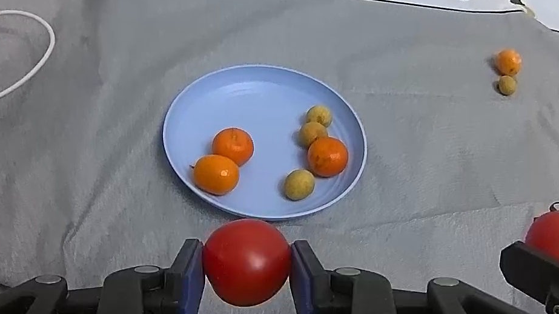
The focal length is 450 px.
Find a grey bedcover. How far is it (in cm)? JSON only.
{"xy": [21, 162], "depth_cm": 33.3}
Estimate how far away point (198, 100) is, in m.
0.470
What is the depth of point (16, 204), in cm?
30.9
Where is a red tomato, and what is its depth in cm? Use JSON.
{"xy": [247, 261], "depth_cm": 13.5}
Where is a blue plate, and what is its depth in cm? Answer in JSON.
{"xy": [263, 89], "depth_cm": 49.4}
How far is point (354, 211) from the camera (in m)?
0.405
